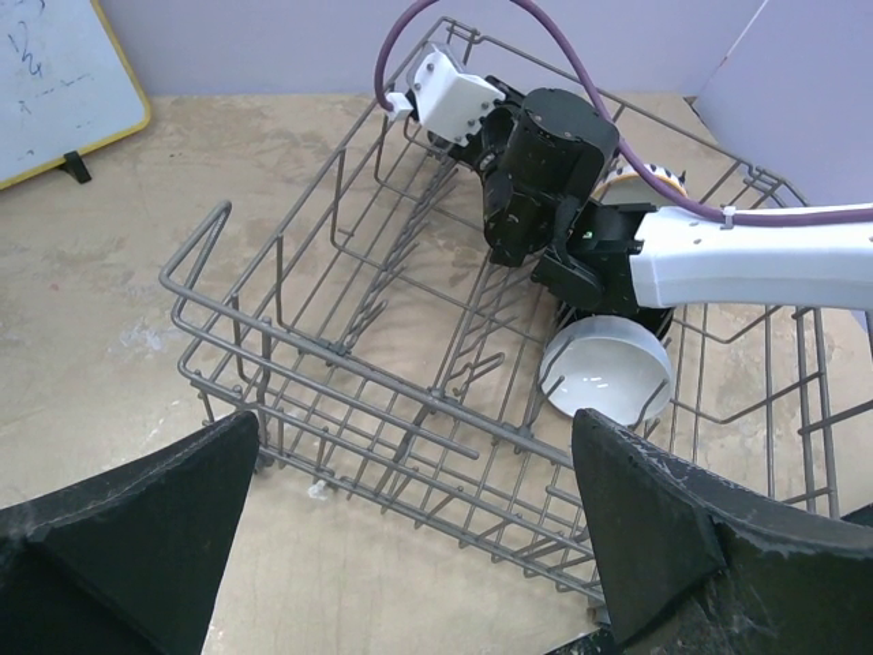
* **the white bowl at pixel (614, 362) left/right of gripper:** right
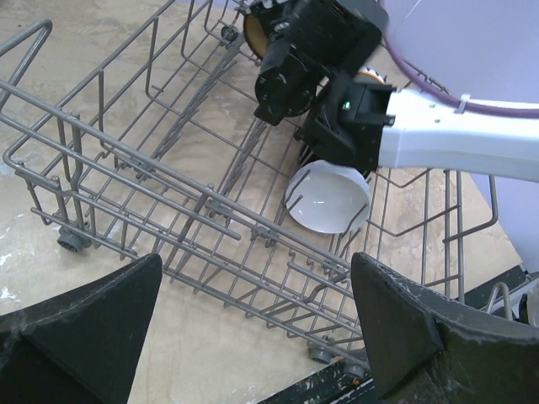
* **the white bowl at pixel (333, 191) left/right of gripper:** right
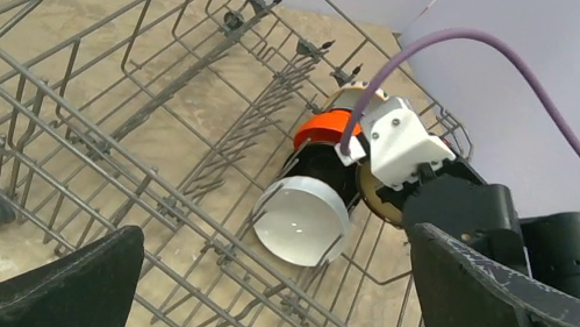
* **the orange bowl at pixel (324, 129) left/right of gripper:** right
